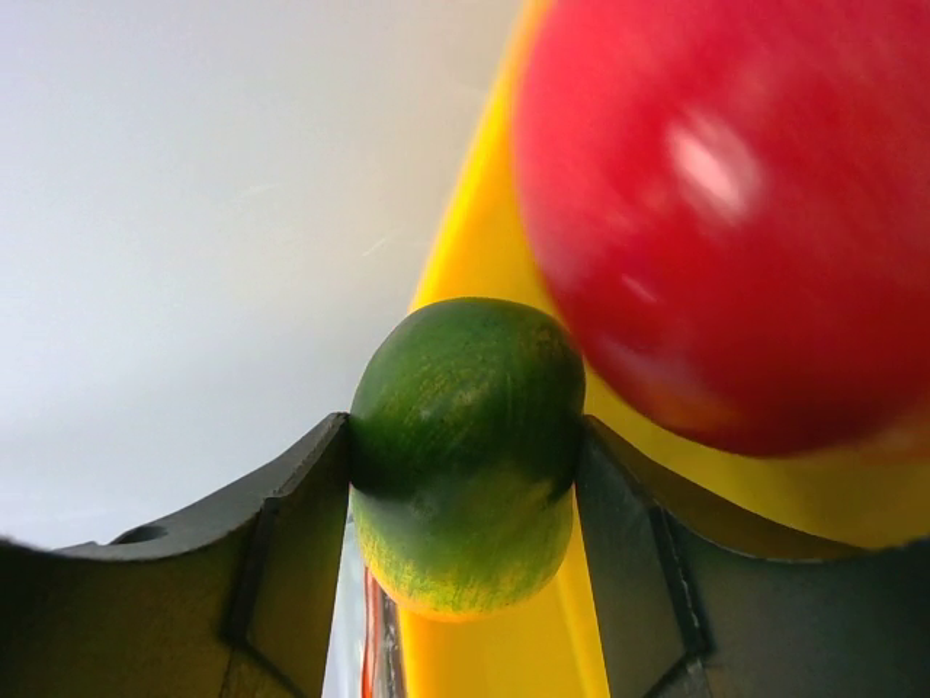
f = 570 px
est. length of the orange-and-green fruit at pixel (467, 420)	0.08 m
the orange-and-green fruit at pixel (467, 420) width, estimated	0.05 m
